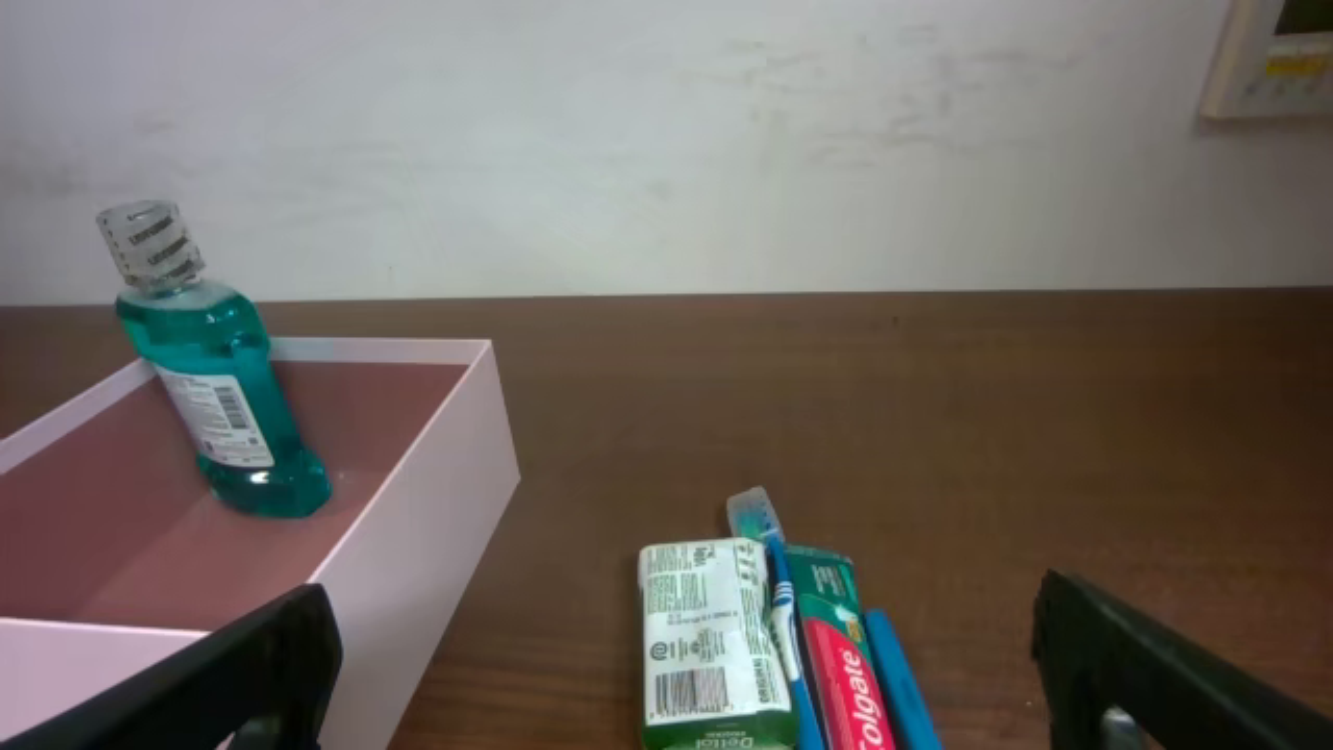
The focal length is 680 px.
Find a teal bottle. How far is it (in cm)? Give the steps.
Pixel: (192, 321)
Edge pixels: (128, 205), (296, 515)
Span in the image = √((296 - 128)² + (515 - 205)²) = 353 px
Physical span ≈ 17.6 cm
Depth = focal length × physical span / span in the image = 680 × 17.6 / 353 = 33.9 cm
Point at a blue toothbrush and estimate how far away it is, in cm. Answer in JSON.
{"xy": [752, 517], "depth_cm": 34.5}
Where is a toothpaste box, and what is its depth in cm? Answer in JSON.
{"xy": [840, 673], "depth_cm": 25.7}
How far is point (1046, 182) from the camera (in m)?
0.55
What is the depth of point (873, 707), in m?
0.24
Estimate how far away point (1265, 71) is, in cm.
48.1
